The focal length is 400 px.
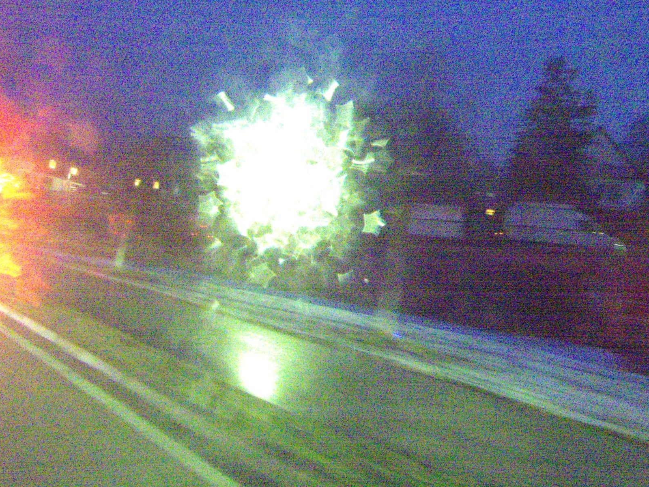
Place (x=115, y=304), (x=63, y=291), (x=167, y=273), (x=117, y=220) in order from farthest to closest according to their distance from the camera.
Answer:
(x=117, y=220) > (x=167, y=273) > (x=63, y=291) > (x=115, y=304)

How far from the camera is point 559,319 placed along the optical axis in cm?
1755

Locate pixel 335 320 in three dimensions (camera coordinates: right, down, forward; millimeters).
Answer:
(311, 2044, 10949)

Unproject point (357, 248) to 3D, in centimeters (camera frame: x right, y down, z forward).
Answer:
(179, 28, 2135)

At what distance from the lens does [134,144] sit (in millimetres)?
14382

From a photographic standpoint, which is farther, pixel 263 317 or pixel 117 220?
pixel 117 220

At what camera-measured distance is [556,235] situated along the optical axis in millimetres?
21292

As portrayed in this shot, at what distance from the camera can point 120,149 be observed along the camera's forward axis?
14567mm

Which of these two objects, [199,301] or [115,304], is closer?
[115,304]

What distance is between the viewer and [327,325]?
1004 cm

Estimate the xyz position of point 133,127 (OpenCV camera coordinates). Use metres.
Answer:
(-6.63, -3.87, 14.19)

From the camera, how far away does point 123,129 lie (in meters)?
14.2

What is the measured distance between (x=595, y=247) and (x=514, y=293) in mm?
3996

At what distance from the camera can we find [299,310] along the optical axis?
12249 millimetres

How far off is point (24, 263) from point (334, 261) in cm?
1342

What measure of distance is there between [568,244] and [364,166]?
58.4 feet

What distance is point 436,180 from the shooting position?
8.02 meters

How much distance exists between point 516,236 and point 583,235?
10.7 ft

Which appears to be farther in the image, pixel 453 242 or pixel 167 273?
pixel 453 242

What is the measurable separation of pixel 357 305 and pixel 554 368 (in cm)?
1080

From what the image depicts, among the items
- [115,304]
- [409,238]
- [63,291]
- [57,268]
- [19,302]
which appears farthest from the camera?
[409,238]

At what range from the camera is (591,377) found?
7.80m

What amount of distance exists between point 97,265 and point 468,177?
50.2ft
